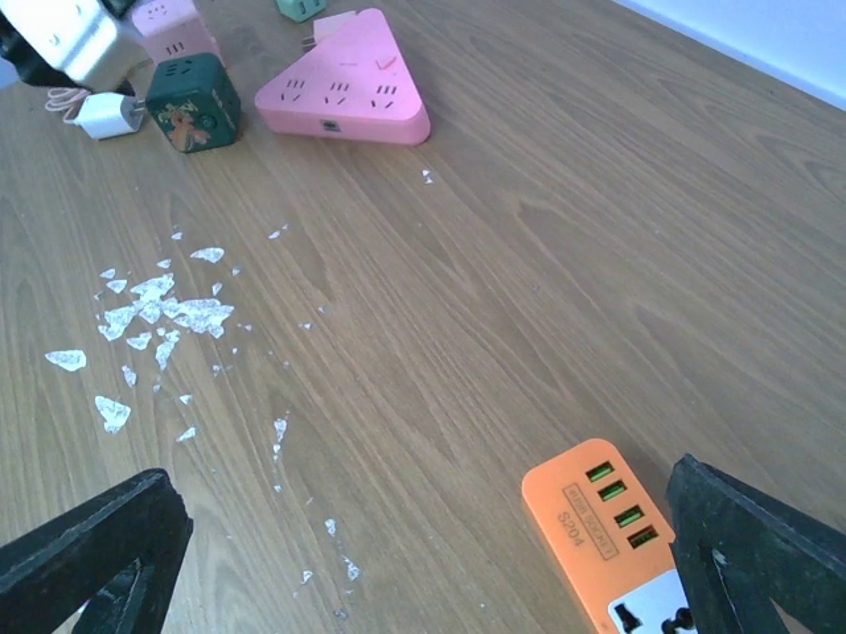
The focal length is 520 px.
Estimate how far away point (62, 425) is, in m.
0.330
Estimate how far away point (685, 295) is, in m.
0.308
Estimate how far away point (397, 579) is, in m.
0.252
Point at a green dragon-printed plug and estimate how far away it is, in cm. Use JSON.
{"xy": [192, 102], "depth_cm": 41.9}
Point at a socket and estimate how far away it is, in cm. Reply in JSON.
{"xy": [350, 89], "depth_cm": 41.3}
